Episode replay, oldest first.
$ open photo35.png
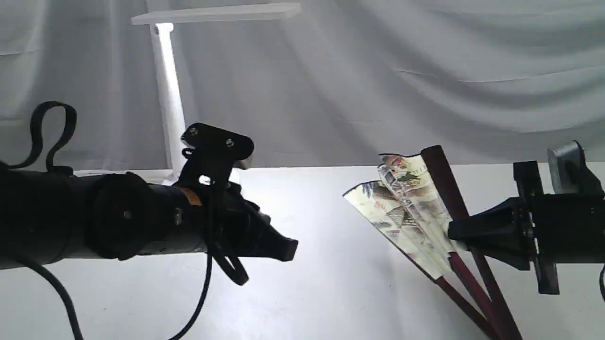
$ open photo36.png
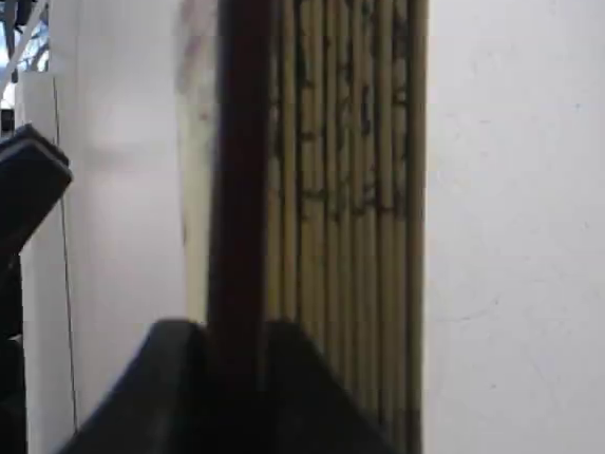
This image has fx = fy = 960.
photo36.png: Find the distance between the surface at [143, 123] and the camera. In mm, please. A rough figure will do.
Depth: 694 millimetres.
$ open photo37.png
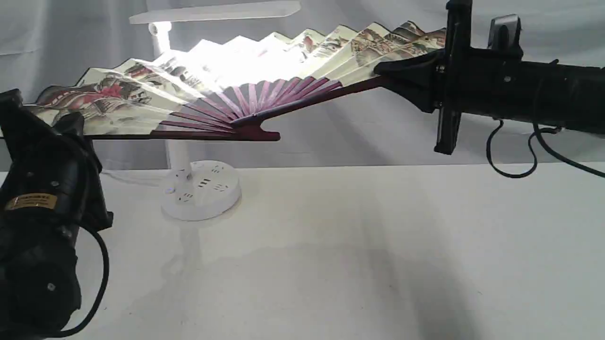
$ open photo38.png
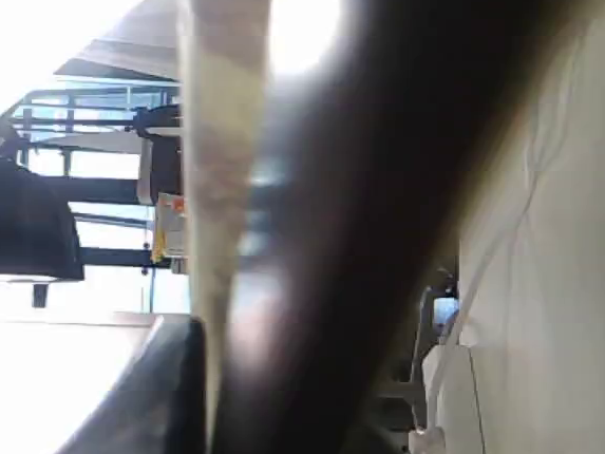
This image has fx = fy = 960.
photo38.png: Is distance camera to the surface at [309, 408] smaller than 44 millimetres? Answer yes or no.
no
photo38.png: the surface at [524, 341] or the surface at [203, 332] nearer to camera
The surface at [203, 332] is closer to the camera.
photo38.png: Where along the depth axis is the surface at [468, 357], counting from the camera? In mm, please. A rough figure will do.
Close to 962 millimetres.
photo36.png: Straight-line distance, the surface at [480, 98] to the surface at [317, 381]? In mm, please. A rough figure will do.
Best guess: 257 millimetres.
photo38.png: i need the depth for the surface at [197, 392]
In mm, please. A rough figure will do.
Its depth is about 97 millimetres.
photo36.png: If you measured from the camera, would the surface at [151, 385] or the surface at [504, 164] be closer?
Looks like the surface at [151, 385].
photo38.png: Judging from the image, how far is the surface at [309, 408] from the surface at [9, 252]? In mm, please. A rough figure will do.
I'd say 4086 millimetres.
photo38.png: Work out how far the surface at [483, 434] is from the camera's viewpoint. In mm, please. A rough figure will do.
It's 922 millimetres away.
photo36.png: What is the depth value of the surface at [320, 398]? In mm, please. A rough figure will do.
I'd say 96 millimetres.
